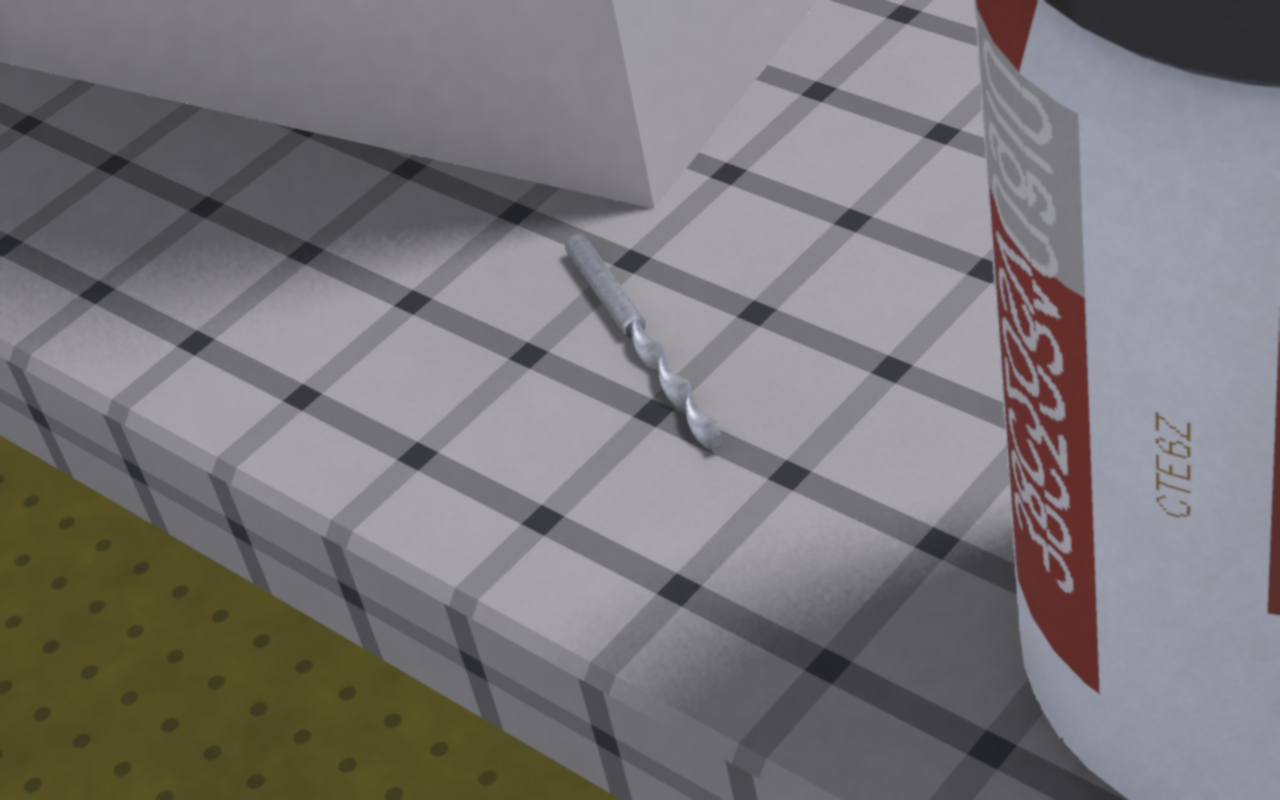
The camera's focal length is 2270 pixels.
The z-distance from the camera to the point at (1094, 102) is 8.0 in.
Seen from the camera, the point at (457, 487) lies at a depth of 13.2 in.
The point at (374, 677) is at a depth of 59.6 in.
